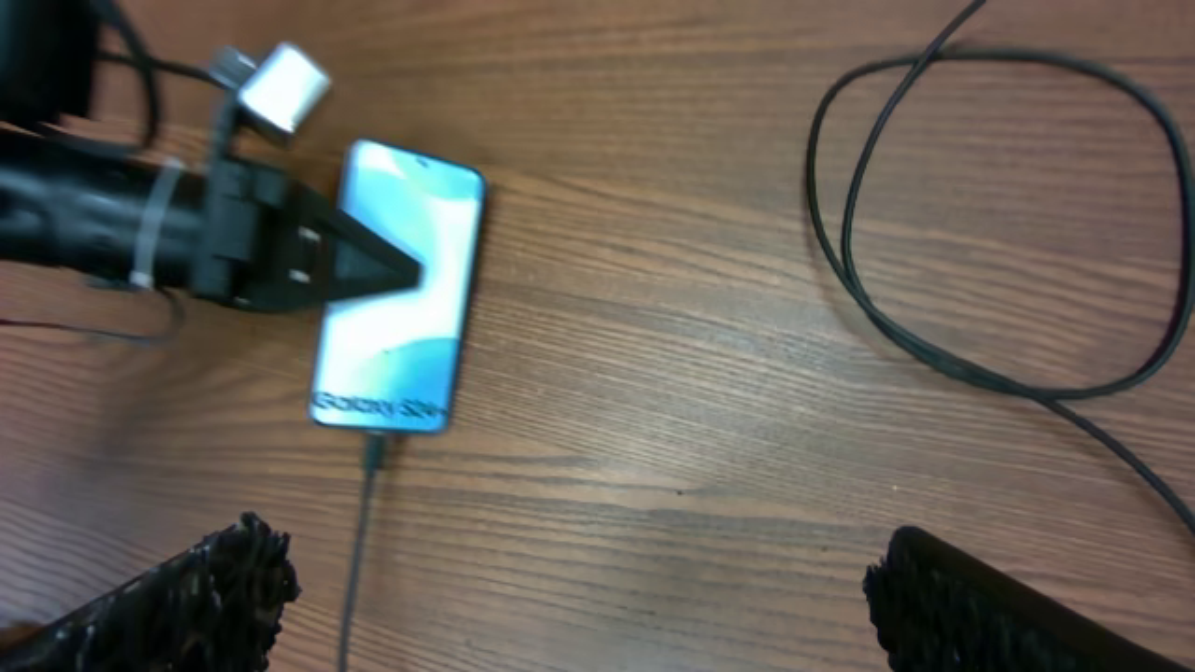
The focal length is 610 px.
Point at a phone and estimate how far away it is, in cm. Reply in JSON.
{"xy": [387, 357], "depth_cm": 33.9}
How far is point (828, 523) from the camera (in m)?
0.312
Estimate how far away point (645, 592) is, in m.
0.322
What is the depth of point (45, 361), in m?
0.422
